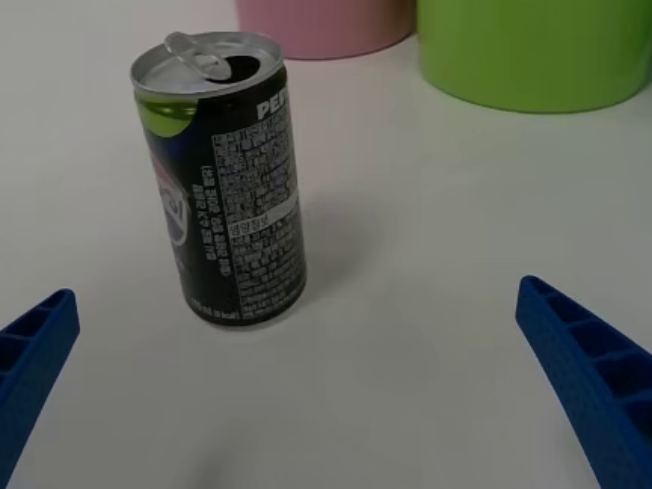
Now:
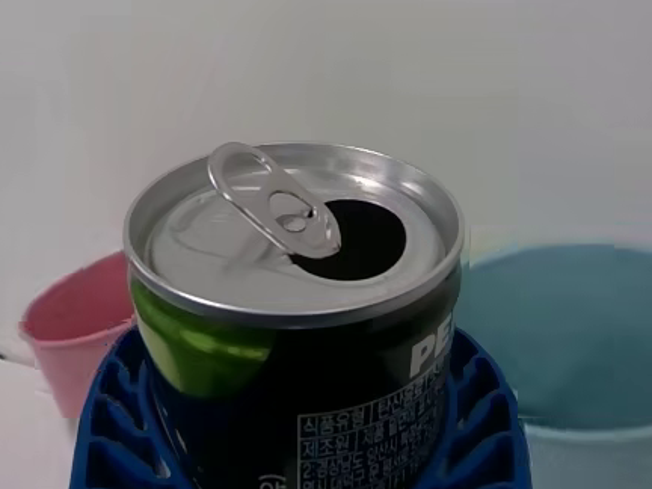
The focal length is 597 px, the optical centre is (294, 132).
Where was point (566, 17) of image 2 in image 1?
out of view
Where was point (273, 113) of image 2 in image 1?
out of view
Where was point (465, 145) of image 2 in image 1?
out of view
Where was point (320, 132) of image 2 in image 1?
out of view
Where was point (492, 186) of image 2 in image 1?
out of view
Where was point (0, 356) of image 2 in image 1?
out of view
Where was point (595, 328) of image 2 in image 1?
out of view
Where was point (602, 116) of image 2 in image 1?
out of view
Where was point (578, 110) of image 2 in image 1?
out of view
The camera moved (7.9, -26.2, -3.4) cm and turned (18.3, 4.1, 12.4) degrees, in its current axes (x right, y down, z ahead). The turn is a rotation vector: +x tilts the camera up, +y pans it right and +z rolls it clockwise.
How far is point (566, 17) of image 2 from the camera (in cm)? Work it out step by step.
Same point in image 1: out of view, so can't triangulate
Depth by eye: about 34.2 cm
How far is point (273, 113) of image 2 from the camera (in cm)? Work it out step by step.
Same point in image 1: out of view, so can't triangulate
Depth by eye: about 47.0 cm
